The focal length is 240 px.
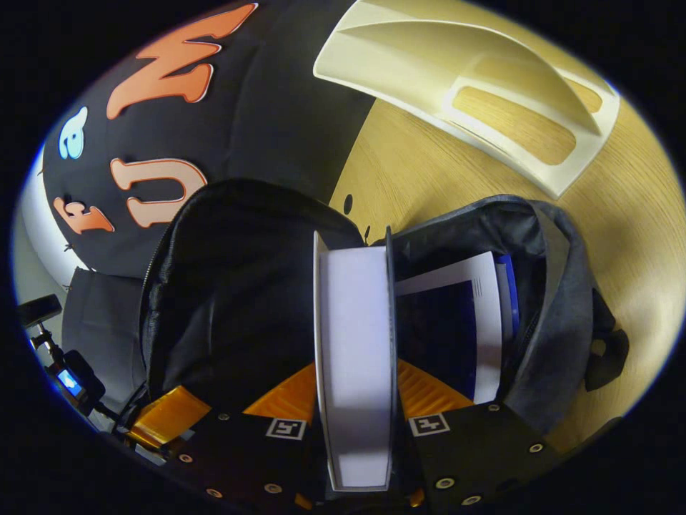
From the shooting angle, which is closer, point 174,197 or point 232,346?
point 232,346

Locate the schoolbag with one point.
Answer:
(557, 300)

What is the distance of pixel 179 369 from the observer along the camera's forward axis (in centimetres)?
9.8

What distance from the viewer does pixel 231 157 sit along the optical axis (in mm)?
460

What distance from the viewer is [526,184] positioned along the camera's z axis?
0.142 meters

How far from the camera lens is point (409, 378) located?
0.350 ft

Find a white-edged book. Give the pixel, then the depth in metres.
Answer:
[354, 322], 0.111 metres

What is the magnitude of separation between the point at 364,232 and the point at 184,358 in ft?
1.343

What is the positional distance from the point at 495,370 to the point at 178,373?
212 mm

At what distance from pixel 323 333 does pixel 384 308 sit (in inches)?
1.35

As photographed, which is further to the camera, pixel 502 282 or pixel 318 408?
pixel 502 282

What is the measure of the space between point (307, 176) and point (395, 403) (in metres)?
0.619

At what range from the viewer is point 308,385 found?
10.6 cm

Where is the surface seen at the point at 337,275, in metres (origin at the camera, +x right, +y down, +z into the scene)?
(-0.003, 0.011, 0.120)

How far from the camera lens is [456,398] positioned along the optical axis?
78 millimetres

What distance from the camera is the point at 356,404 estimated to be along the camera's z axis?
9.4cm

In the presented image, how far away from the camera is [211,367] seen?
0.368ft

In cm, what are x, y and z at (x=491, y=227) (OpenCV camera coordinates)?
(11.0, -2.6, 14.2)

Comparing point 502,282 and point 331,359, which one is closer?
point 331,359

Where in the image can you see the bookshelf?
(482, 93)
